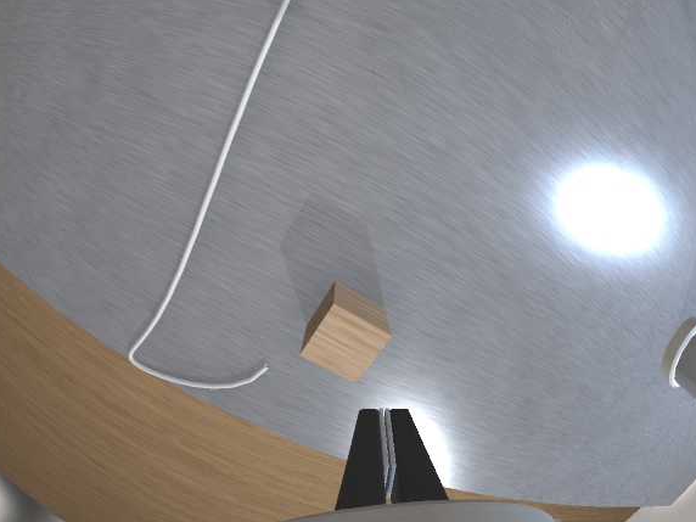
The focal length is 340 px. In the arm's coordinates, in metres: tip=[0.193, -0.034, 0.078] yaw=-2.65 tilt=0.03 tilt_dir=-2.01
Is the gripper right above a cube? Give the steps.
Cube: pixel (346, 332)
Where the gripper would land: (364, 295)
Offset right in the picture ≈ -0.013 m
Offset up in the picture ≈ -0.008 m
Picture right, in the arm's axes = (cos(yaw), sin(yaw)) = (cos(-2.65), sin(-2.65)) = (-0.882, -0.472)
Picture up, in the arm's axes = (-sin(yaw), cos(yaw)) = (0.472, -0.882)
Move = offset right * picture right + offset up * picture up = -0.013 * (-0.882, -0.472) + (-0.008) * (0.472, -0.882) = (0.008, 0.013) m
Goal = tip + move = (0.193, -0.034) + (0.008, 0.013) = (0.201, -0.021) m
Distance to move = sqrt(0.008^2 + 0.013^2) = 0.015 m
Lined up (within 0.02 m)? 0.015 < 0.02, so yes
